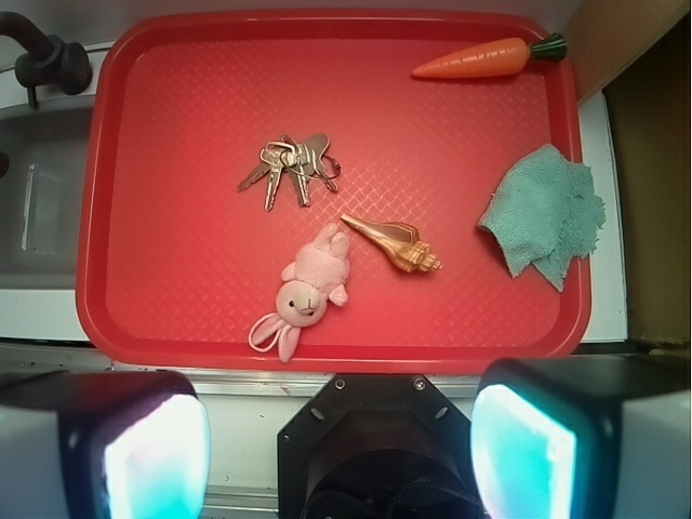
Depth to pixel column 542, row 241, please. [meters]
0.258
